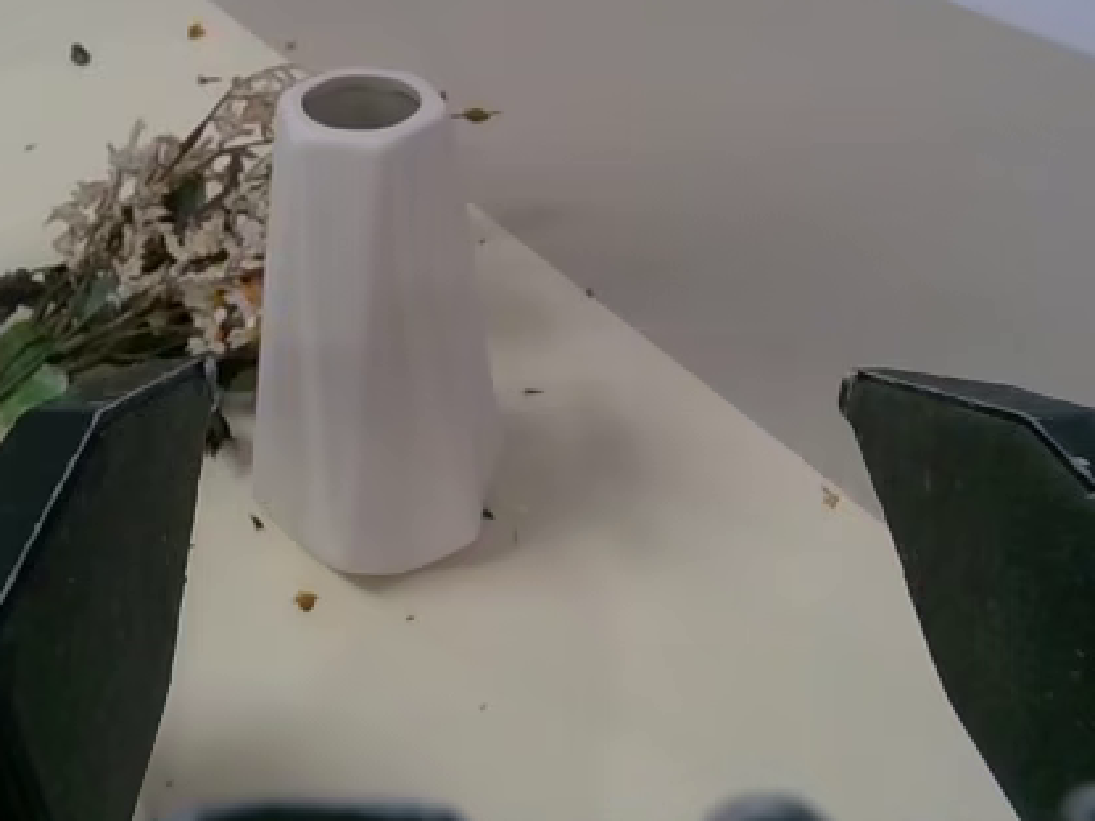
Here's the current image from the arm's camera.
The tall tapered vase seen at [375, 407] lies at roughly 0.28 meters from the camera.
The tall tapered vase seen at [375, 407] is roughly 0.06 meters across.
In the real world, the longest dimension of the tall tapered vase seen at [375, 407] is about 0.14 meters.
